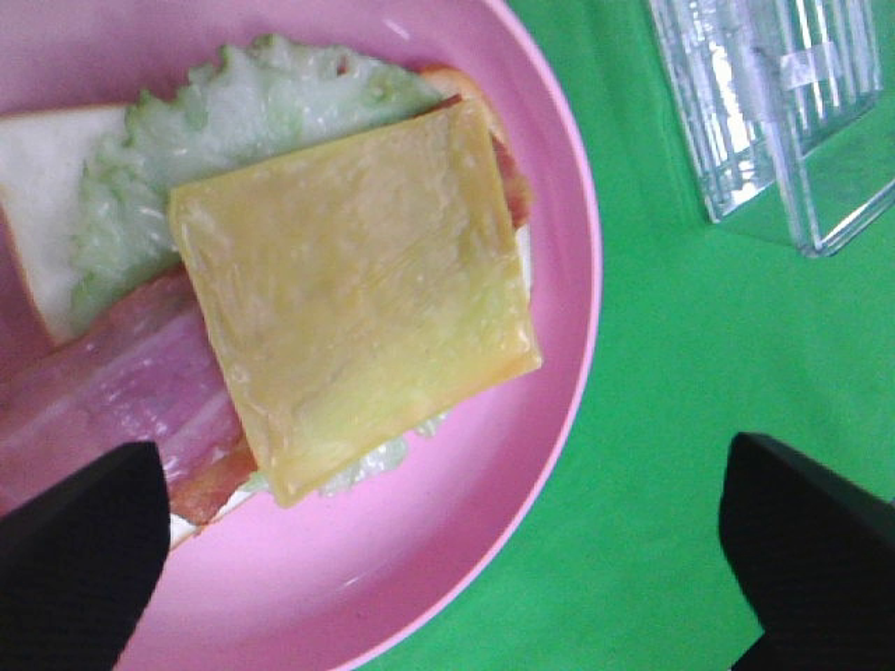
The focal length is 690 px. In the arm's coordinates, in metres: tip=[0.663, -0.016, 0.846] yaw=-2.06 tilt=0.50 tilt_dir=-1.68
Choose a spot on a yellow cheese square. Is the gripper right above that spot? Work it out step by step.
Yellow cheese square: at (357, 294)
Spot straight below the gripper: (308, 370)
Offset right in the picture ≈ 0.014 m
Offset up in the picture ≈ 0.020 m
Picture right, in the arm's axes = (cos(yaw), sin(yaw)) = (cos(-2.06), sin(-2.06)) = (-0.470, -0.883)
Picture up, in the arm's axes = (-sin(yaw), cos(yaw)) = (0.883, -0.470)
Move = offset right × picture right + offset up × picture up = 0.014 × (-0.470, -0.883) + 0.020 × (0.883, -0.470) = (0.011, -0.022) m
Goal = tip + move = (0.663, -0.016) + (0.011, -0.022) = (0.674, -0.038) m
Length of the move = √(0.011² + (-0.022)²) = 0.025 m
Lined up (within 0.02 m)? 0.025 ≥ 0.02, so no
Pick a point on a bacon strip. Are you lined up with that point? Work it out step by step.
Bacon strip: at (127, 385)
Spot straight below the gripper: (308, 370)
Offset right in the picture ≈ -0.044 m
Offset up in the picture ≈ 0.000 m
Picture right, in the arm's axes = (cos(yaw), sin(yaw)) = (cos(-2.06), sin(-2.06)) = (-0.470, -0.883)
Picture up, in the arm's axes = (-sin(yaw), cos(yaw)) = (0.883, -0.470)
Move = offset right × picture right + offset up × picture up = -0.044 × (-0.470, -0.883) + 0.000 × (0.883, -0.470) = (0.021, 0.039) m
Goal = tip + move = (0.663, -0.016) + (0.021, 0.039) = (0.684, 0.023) m
Length of the move = √(0.021² + 0.039²) = 0.044 m
Lined up (within 0.02 m)? 0.044 ≥ 0.02, so no
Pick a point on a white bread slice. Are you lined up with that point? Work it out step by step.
White bread slice: at (35, 183)
Spot straight below the gripper: (308, 370)
Offset right in the picture ≈ -0.061 m
Offset up in the picture ≈ 0.049 m
Picture right, in the arm's axes = (cos(yaw), sin(yaw)) = (cos(-2.06), sin(-2.06)) = (-0.470, -0.883)
Picture up, in the arm's axes = (-sin(yaw), cos(yaw)) = (0.883, -0.470)
Move = offset right × picture right + offset up × picture up = -0.061 × (-0.470, -0.883) + 0.049 × (0.883, -0.470) = (0.072, 0.031) m
Goal = tip + move = (0.663, -0.016) + (0.072, 0.031) = (0.735, 0.015) m
Length of the move = √(0.072² + 0.031²) = 0.078 m
Lined up (within 0.02 m)? 0.078 ≥ 0.02, so no
